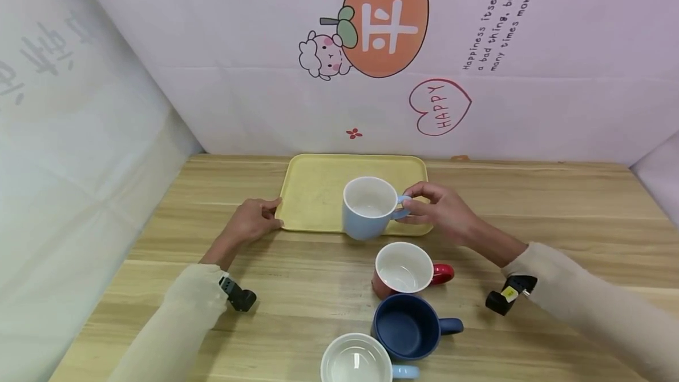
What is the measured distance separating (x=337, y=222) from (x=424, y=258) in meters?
0.201

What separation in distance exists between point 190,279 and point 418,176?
1.524 ft

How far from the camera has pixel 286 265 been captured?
0.481 metres

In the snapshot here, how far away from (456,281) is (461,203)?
0.161 meters

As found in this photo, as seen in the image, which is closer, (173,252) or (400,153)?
(173,252)

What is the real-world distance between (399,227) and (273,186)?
29.9cm

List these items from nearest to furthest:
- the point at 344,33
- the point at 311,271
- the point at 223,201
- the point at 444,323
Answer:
the point at 444,323
the point at 344,33
the point at 311,271
the point at 223,201

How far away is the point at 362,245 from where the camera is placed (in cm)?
49.4

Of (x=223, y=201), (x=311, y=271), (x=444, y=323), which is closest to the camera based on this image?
(x=444, y=323)

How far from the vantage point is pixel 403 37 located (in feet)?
1.319

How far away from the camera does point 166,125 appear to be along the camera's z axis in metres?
0.569

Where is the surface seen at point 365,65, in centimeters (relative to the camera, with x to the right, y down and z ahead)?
(4.3, -22.8, 44.3)

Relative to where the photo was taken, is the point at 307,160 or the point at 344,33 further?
the point at 307,160

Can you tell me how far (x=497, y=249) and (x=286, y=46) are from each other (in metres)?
0.455

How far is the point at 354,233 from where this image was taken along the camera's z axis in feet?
1.460

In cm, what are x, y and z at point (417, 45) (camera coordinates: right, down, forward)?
(11.8, -24.5, 40.9)

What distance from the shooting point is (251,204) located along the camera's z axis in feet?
1.544

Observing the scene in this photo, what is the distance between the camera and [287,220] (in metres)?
0.537

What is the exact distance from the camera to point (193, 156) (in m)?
0.672

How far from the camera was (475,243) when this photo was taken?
1.235 feet

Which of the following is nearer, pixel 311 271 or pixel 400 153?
pixel 311 271

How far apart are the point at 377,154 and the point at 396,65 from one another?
227 millimetres

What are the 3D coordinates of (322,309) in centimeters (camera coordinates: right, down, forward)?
(-2.6, 20.9, 43.1)
